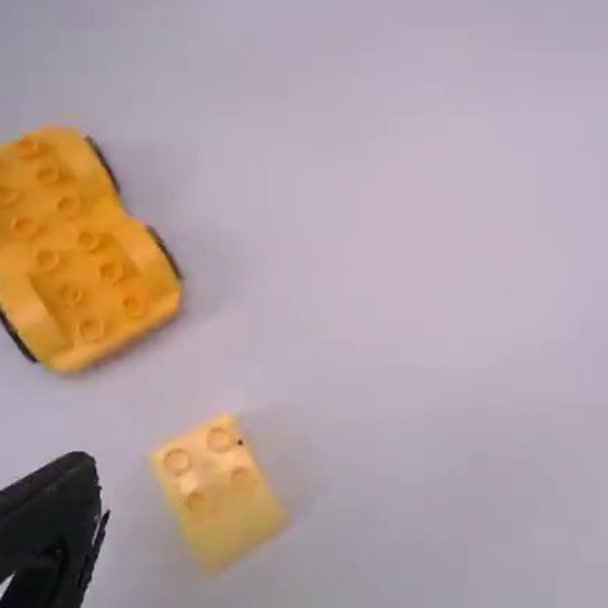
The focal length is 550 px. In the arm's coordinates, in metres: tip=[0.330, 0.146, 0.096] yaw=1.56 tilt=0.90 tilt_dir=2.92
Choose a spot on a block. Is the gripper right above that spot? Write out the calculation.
Block: at (221, 500)
Where the gripper would land: (281, 503)
Error right in the picture ≈ -0.022 m
Error up in the picture ≈ 0.001 m
Picture right, in the arm's axes = (cos(yaw), sin(yaw)) = (cos(1.56), sin(1.56)) = (0.011, 1.000)
Picture up, in the arm's axes = (-sin(yaw), cos(yaw)) = (-1.000, 0.011)
Move = error right × picture right + error up × picture up = -0.022 × (0.011, 1.000) + 0.001 × (-1.000, 0.011) = (-0.001, -0.022) m
New position = tip + move = (0.330, 0.146) + (-0.001, -0.022) = (0.329, 0.124) m
Length of the move = √((-0.001)² + (-0.022)²) = 0.022 m
Lined up (within 0.02 m)? 0.022 ≥ 0.02, so no
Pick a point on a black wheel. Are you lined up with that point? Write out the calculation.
Black wheel: at (4, 322)
Where the gripper would land: (281, 503)
Error right in the picture ≈ -0.104 m
Error up in the picture ≈ 0.059 m
Picture right, in the arm's axes = (cos(yaw), sin(yaw)) = (cos(1.56), sin(1.56)) = (0.011, 1.000)
Picture up, in the arm's axes = (-sin(yaw), cos(yaw)) = (-1.000, 0.011)
Move = error right × picture right + error up × picture up = -0.104 × (0.011, 1.000) + 0.059 × (-1.000, 0.011) = (-0.060, -0.103) m
New position = tip + move = (0.330, 0.146) + (-0.060, -0.103) = (0.270, 0.043) m
Length of the move = √((-0.060)² + (-0.103)²) = 0.119 m
Lined up (within 0.02 m)? 0.119 ≥ 0.02, so no
